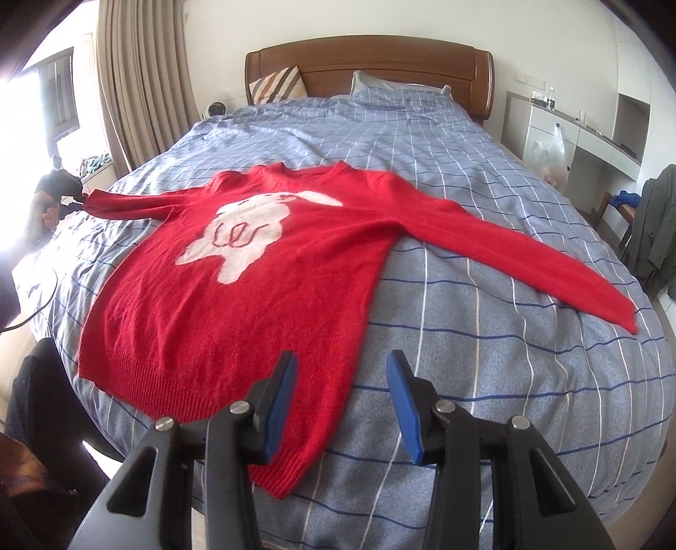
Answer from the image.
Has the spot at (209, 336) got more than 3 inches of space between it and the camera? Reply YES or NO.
YES
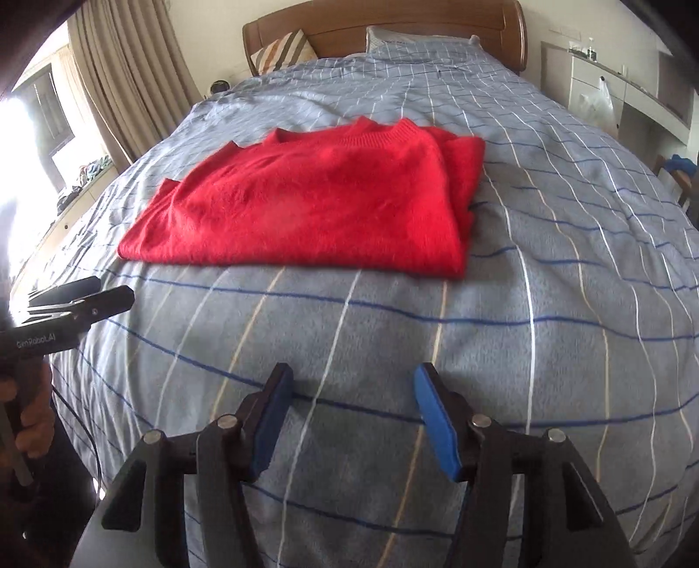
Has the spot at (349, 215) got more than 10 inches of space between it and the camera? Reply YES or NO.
NO
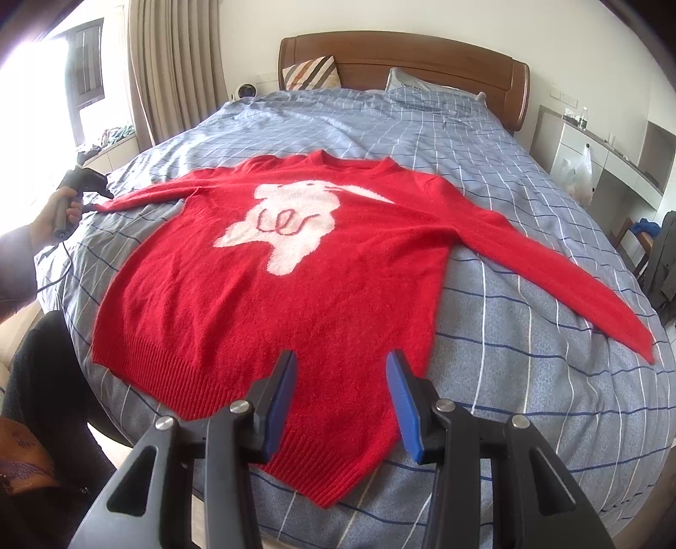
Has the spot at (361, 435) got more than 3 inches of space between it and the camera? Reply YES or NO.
YES
